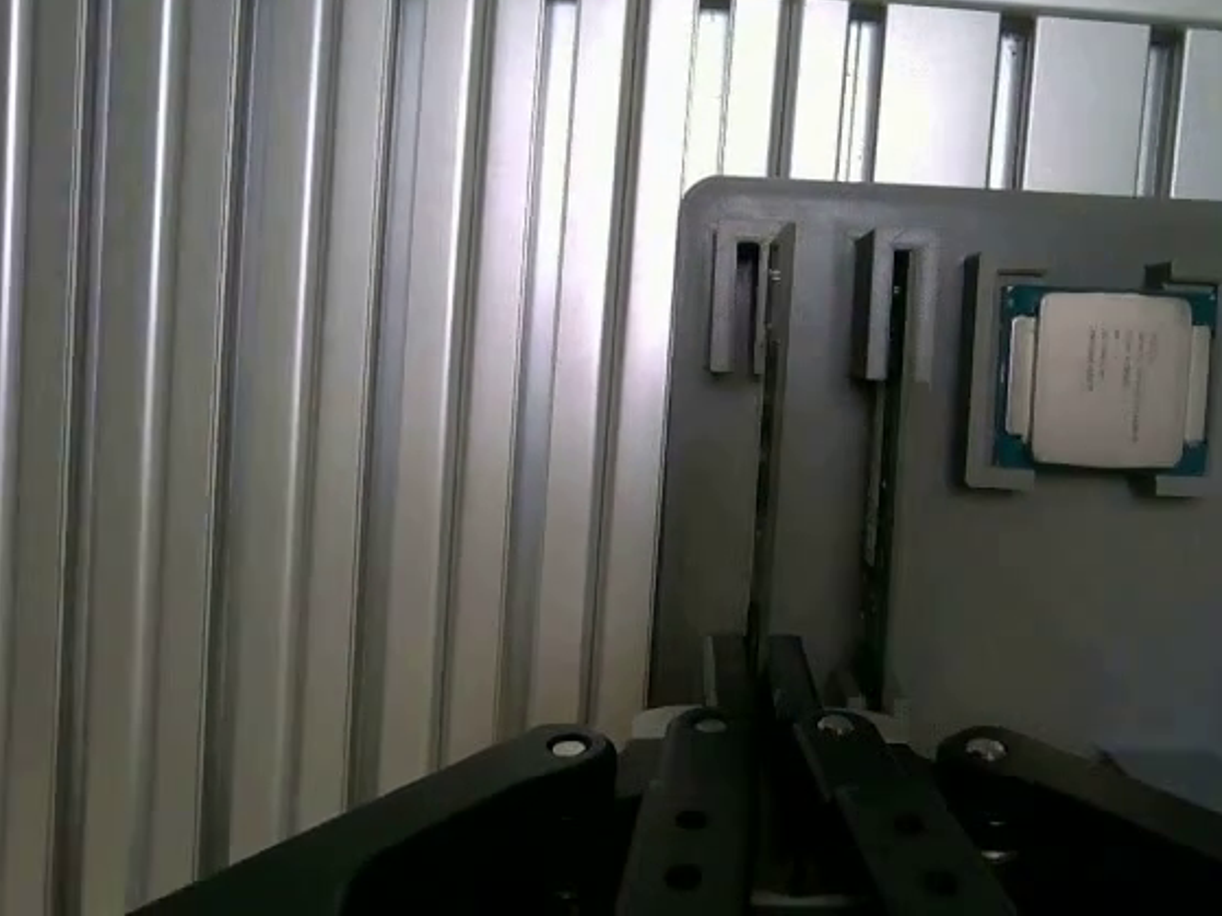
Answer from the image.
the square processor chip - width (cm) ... 5.1
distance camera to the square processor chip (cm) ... 20.7
